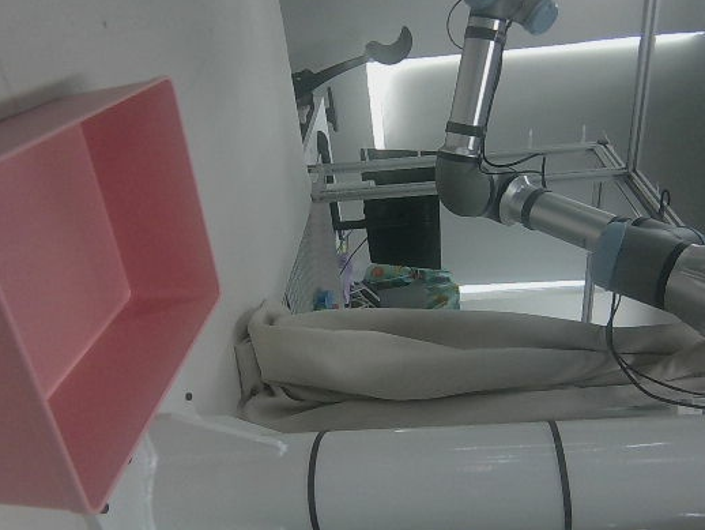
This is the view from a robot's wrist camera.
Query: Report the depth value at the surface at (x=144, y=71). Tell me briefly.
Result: Its depth is about 79.3 cm.
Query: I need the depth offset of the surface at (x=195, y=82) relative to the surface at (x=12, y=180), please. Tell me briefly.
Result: By about 44.3 cm.
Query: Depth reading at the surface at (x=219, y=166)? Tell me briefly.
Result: Depth: 104.9 cm.
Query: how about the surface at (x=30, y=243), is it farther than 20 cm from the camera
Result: yes
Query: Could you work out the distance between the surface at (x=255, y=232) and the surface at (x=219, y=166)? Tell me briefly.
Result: About 21.6 cm apart.
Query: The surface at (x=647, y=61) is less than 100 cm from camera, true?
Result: no
